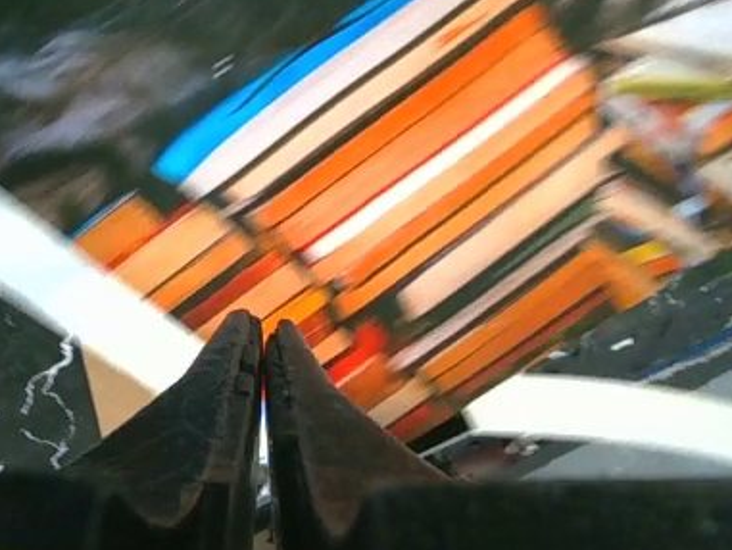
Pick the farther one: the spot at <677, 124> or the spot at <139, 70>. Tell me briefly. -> I think the spot at <677, 124>.
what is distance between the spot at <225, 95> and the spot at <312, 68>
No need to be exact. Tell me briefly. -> roughly 2 centimetres
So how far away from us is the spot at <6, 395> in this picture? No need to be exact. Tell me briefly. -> The depth is 21 centimetres.
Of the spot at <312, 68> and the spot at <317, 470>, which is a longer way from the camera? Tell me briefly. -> That would be the spot at <312, 68>.
